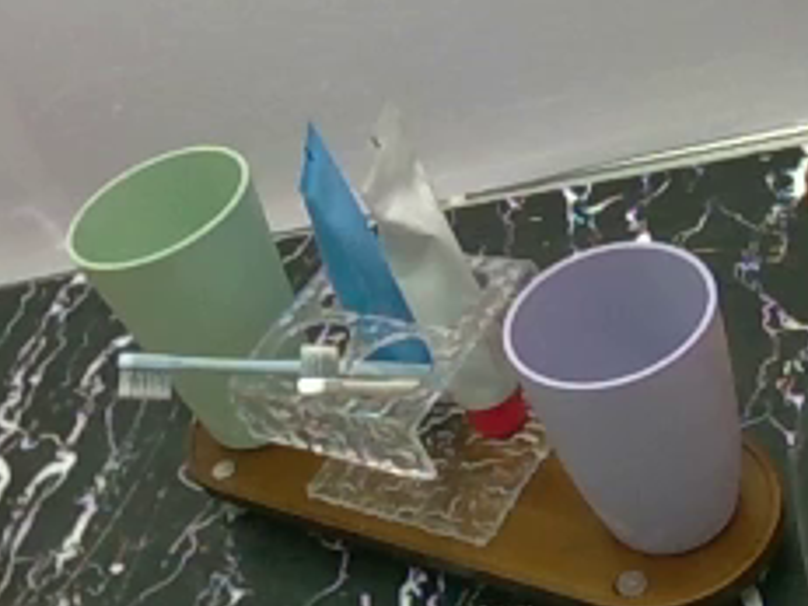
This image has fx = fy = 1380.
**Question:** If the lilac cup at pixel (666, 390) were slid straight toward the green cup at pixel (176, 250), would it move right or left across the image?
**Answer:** left

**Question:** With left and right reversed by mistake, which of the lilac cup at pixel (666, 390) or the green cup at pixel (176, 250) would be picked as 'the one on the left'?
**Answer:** the lilac cup

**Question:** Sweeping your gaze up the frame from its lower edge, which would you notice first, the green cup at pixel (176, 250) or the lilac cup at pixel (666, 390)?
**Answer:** the lilac cup

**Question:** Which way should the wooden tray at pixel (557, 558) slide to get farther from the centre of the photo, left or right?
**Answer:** right

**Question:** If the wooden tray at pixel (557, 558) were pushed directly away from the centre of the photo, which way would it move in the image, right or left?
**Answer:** right

